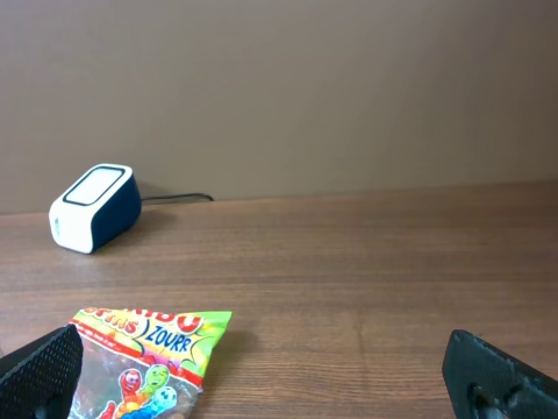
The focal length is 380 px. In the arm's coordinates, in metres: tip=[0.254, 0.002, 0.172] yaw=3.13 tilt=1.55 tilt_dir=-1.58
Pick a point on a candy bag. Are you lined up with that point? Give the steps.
Candy bag: pixel (148, 347)
Where the gripper would land if it went straight down: below the picture
Gap right in the picture ≈ -0.105 m
Gap up in the picture ≈ 0.150 m
Picture right, in the arm's axes = (cos(yaw), sin(yaw)) = (cos(3.13), sin(3.13)) = (-1.000, 0.012)
Picture up, in the arm's axes = (-sin(yaw), cos(yaw)) = (-0.012, -1.000)
Move = gap right × picture right + gap up × picture up = -0.105 × (-1.000, 0.012) + 0.150 × (-0.012, -1.000) = (0.103, -0.151) m
Target = tip + move = (0.254, 0.002) + (0.103, -0.151) = (0.357, -0.149) m
Length of the move = √(0.103² + (-0.151)²) = 0.183 m
Lined up (within 0.02 m)? 0.183 ≥ 0.02, so no
